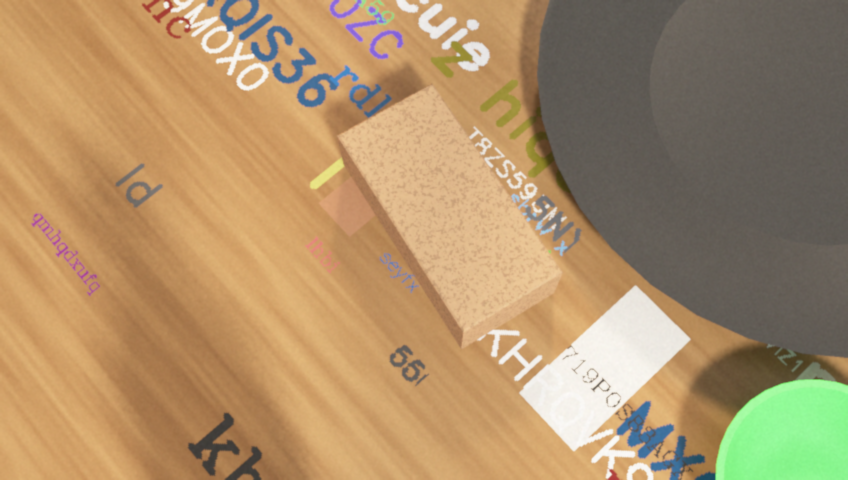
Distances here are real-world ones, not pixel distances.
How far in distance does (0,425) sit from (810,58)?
40.2 cm

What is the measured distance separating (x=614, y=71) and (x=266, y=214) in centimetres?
17.5

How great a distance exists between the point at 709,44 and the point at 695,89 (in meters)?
0.026

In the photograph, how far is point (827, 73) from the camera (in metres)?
0.451

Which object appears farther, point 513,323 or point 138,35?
point 138,35

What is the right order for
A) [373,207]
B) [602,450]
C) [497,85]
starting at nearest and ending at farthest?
[602,450]
[373,207]
[497,85]

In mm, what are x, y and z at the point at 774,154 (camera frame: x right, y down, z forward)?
(161, -39, 437)

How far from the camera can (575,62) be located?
0.441 metres

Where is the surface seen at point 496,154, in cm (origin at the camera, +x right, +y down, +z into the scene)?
(3.4, -4.0, 44.3)

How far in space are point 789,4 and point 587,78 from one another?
11.2 cm

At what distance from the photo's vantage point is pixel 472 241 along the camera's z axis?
0.395 m

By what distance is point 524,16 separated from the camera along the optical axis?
0.467m

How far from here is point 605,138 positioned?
431 millimetres

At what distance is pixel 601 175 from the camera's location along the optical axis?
1.385 ft

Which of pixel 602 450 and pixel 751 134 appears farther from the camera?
pixel 751 134

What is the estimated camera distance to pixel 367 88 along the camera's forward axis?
1.493ft

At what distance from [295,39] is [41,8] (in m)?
0.128

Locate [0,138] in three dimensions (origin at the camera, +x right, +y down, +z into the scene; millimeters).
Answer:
(-199, -48, 448)

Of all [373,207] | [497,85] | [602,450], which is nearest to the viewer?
[602,450]

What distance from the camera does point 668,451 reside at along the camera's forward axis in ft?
1.306

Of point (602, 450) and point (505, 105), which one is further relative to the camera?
point (505, 105)

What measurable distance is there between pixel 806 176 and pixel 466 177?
0.521 ft

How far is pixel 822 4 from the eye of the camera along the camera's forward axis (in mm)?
463
